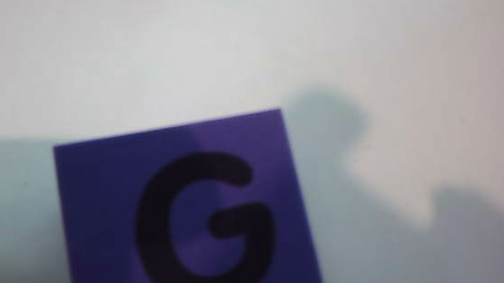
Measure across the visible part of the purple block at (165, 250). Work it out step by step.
Actual size ~ 5.0 cm
Endpoints: (71, 266), (308, 226)
Size in pixels = sqrt((308 - 71)**2 + (266 - 226)**2) = 240 px
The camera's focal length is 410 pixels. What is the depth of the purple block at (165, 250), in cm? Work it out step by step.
Depth = focal length * actual size / size in pixels = 410 * 5.0 / 240 = 8.5 cm
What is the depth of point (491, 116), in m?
0.17
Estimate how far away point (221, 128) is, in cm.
9.3
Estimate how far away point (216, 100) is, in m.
0.15
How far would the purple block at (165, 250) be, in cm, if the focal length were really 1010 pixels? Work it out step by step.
Depth = focal length * actual size / size in pixels = 1010 * 5.0 / 240 = 21.0 cm
